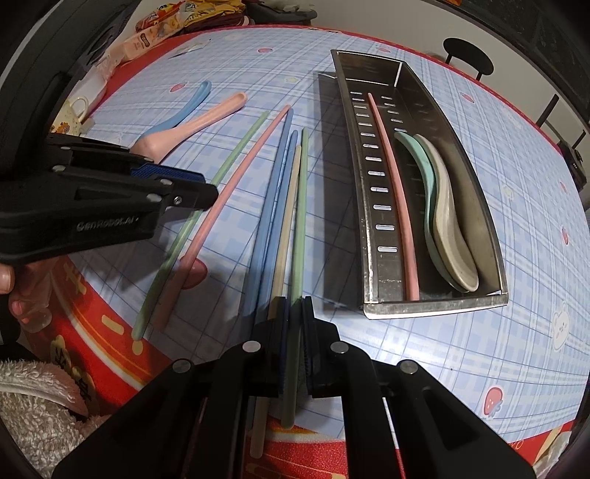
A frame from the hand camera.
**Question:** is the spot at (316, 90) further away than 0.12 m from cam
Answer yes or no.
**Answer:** Yes

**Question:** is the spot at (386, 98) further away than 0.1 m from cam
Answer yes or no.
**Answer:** Yes

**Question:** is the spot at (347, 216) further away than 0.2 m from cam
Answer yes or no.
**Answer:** No

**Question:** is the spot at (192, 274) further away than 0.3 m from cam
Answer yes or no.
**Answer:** No

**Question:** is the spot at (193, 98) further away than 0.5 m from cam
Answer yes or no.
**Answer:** No

